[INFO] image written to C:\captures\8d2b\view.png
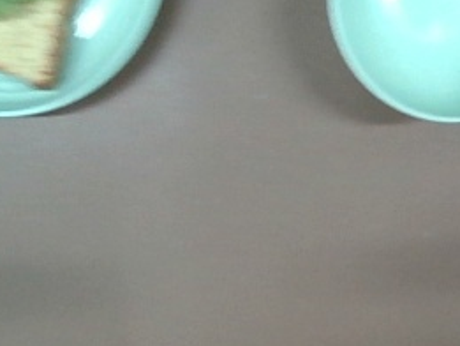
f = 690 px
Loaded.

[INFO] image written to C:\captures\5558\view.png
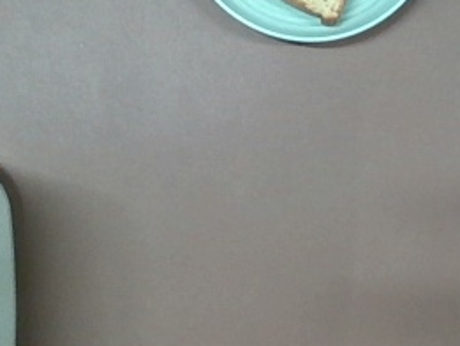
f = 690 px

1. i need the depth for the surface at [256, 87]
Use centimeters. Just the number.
55.0
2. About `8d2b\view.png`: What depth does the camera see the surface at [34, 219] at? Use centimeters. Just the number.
45.0
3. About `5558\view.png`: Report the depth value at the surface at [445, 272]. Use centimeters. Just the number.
54.0
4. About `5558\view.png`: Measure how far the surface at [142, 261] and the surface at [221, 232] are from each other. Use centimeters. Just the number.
7.0
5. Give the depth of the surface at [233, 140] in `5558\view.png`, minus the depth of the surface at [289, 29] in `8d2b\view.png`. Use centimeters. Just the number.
13.6
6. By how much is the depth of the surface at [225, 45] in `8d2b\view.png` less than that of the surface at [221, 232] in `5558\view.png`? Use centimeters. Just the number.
13.8
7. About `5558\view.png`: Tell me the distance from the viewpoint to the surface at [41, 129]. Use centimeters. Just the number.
57.6
